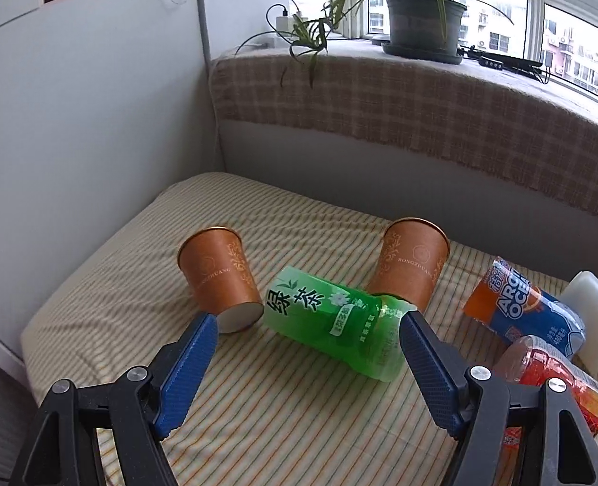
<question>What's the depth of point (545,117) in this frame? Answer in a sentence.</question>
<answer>The depth of point (545,117) is 9.7 in.</answer>
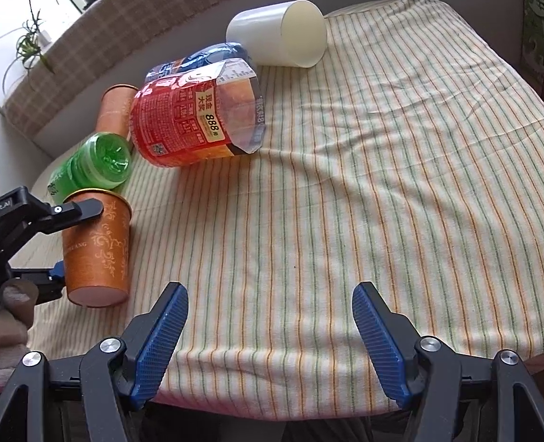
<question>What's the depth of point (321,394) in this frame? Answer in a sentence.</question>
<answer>The depth of point (321,394) is 5.2 in.</answer>
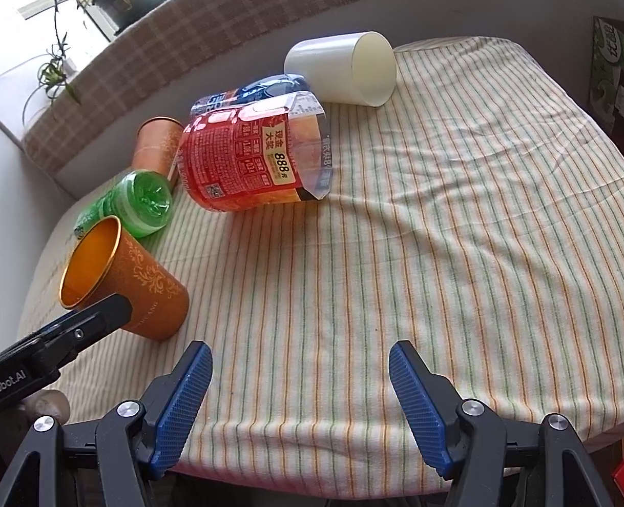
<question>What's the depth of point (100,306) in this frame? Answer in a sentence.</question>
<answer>The depth of point (100,306) is 5.5 in.</answer>
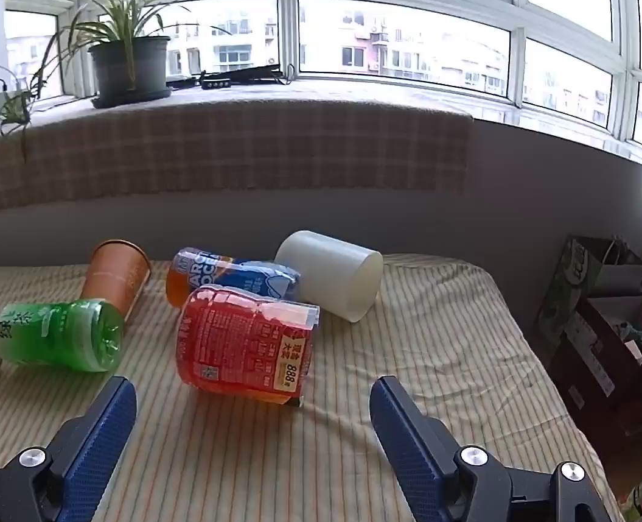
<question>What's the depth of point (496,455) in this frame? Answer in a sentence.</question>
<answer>The depth of point (496,455) is 9.5 in.</answer>
